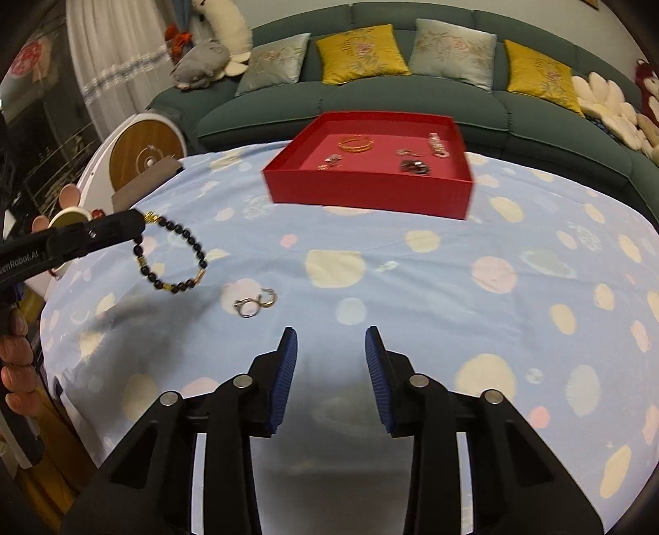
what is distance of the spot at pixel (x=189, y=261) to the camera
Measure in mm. 267mm or so.
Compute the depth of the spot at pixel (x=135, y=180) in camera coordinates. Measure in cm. I'd say 49.2cm.
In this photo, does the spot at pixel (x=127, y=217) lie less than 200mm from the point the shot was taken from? Yes.
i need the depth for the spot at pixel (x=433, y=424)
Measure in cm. Looks like 5.5cm.
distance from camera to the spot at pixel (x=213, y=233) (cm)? Estimated at 29.7cm.
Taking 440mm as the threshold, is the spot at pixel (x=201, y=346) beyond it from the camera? No.
